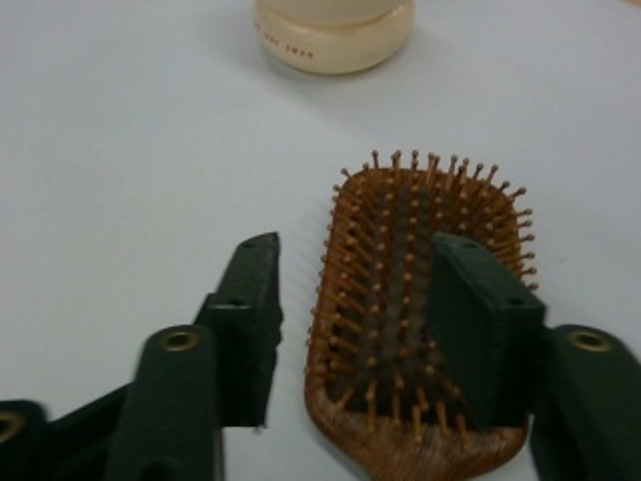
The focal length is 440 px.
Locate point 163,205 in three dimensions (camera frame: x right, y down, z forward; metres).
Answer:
(-0.082, -0.018, 0.225)

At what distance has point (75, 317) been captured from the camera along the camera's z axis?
194 mm

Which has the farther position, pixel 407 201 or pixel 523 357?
pixel 407 201

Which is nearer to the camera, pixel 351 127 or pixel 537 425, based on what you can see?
pixel 537 425

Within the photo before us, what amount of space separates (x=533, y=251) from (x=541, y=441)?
0.154m

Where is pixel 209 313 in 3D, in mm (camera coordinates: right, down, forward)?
(-19, 13, 76)

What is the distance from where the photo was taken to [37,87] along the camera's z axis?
0.276 m

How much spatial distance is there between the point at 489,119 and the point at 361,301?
146 millimetres

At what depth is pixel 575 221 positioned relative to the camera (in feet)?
0.704

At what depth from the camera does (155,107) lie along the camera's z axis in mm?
264

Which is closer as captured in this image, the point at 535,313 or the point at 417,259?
the point at 535,313

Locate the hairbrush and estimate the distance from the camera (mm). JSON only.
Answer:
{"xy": [415, 309], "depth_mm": 174}

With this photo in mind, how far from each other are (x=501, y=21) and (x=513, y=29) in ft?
0.037

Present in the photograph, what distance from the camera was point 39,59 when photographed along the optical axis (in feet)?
0.955

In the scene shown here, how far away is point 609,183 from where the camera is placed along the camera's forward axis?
0.741 ft

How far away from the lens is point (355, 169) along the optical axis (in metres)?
0.235

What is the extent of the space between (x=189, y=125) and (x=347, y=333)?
16.1 centimetres

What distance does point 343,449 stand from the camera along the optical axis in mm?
156
